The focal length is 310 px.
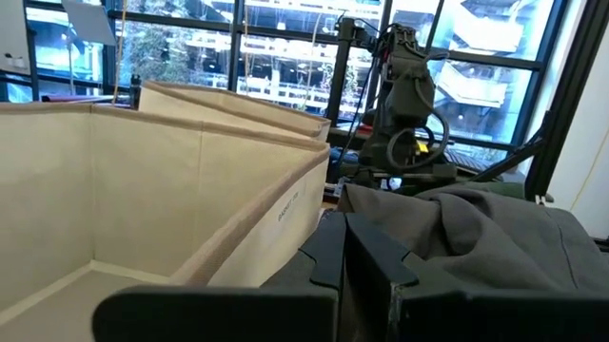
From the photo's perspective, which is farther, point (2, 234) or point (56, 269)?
point (56, 269)

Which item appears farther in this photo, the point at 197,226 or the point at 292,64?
the point at 292,64

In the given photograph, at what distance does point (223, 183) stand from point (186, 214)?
0.202 feet

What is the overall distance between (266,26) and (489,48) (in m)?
2.08

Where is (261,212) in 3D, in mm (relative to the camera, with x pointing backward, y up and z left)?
(-115, -14, 17)

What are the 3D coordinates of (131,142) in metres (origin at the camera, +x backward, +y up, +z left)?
(-0.348, 0.036, 0.199)

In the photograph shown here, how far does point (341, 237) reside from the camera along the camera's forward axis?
82 mm

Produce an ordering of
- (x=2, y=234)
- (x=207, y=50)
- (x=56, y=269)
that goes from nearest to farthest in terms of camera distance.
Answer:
(x=2, y=234), (x=56, y=269), (x=207, y=50)

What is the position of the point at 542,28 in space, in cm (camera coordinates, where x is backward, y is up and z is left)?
(-258.1, 122.9, -199.6)

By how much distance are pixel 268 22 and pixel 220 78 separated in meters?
0.76

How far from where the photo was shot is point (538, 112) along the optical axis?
2.61 m

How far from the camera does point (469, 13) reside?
2684 millimetres

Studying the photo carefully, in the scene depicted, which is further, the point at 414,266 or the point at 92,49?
the point at 92,49

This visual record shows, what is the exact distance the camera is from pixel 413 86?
416 millimetres

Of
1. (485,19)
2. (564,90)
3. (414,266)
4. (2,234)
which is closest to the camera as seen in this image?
(414,266)

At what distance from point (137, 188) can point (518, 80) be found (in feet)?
10.66

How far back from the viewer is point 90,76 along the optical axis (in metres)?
3.29

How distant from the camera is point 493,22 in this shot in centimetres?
265.8

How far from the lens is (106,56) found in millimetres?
3227

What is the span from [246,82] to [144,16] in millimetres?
1292

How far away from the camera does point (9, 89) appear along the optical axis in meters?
3.01

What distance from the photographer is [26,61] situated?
113.20 inches

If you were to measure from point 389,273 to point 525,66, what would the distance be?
10.896ft
